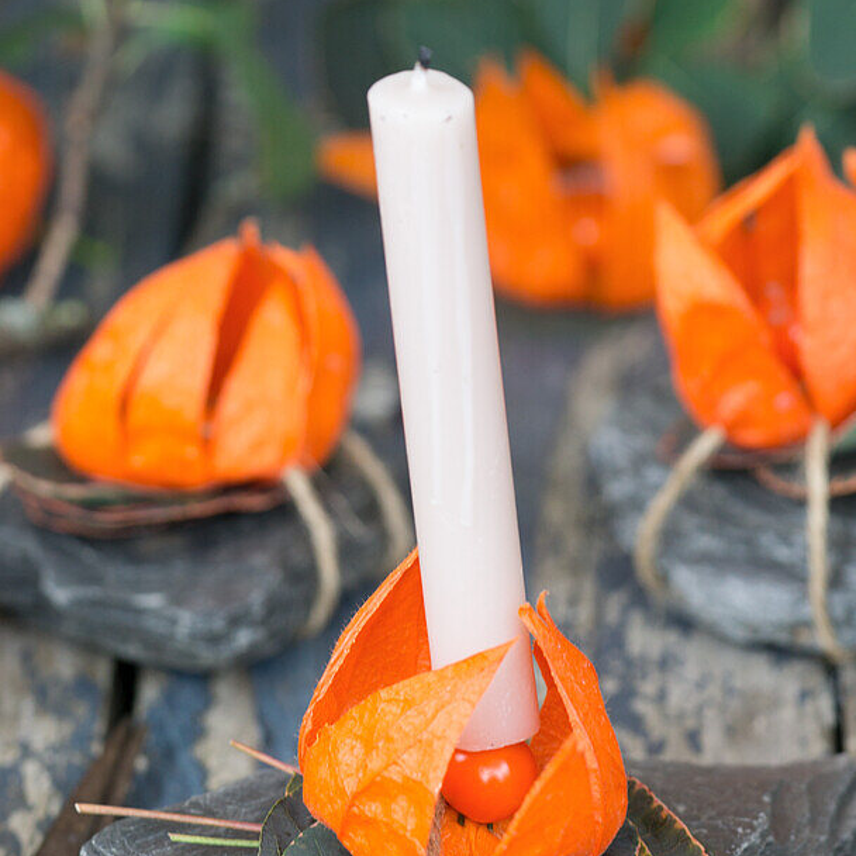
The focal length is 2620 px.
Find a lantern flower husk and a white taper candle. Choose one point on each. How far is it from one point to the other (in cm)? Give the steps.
Lantern flower husk: pixel (570, 182), depth: about 51.5 cm
White taper candle: pixel (452, 389), depth: about 30.6 cm
Difference in the image plane: about 5.9 cm
Depth difference = 51.5 - 30.6 = 20.9 cm
Straight-line distance = sqrt(difference in the image plane^2 + depth difference^2) = sqrt(5.9^2 + 20.9^2) = 21.7 cm
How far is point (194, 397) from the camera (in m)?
0.41
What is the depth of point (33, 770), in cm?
40.3
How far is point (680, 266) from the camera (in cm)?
40.9
